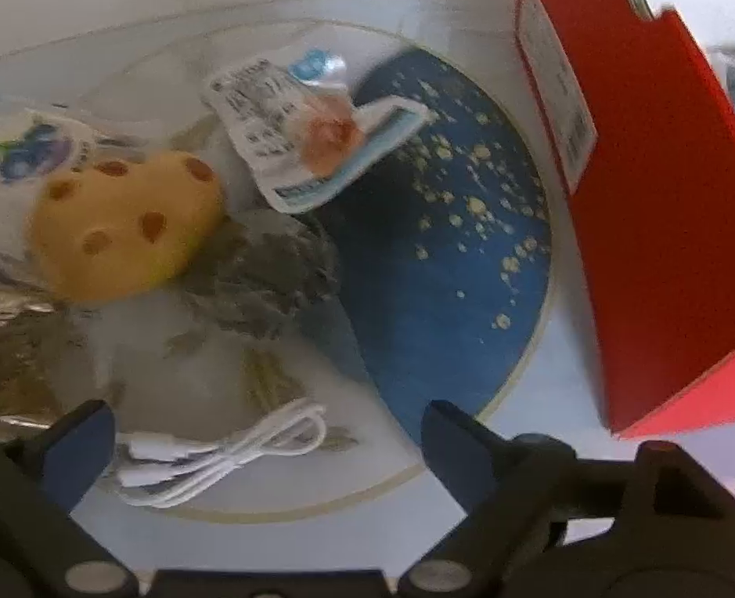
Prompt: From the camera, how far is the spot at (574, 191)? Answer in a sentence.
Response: In this image, the depth of the spot at (574, 191) is roughly 21.2 centimeters.

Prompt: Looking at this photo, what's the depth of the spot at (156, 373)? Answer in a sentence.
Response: The camera is separated from the spot at (156, 373) by 19.3 centimeters.

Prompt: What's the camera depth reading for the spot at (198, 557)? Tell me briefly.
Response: The depth of the spot at (198, 557) is 16.5 centimeters.

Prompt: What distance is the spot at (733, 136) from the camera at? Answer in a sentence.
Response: The spot at (733, 136) appears at a camera distance of 10.4 centimeters.

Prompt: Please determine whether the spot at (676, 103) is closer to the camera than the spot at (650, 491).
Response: no

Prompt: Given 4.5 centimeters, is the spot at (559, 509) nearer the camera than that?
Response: no

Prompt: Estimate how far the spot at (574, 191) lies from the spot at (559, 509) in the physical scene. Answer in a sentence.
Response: A straight line from the spot at (559, 509) to the spot at (574, 191) would be 15.9 centimeters long.

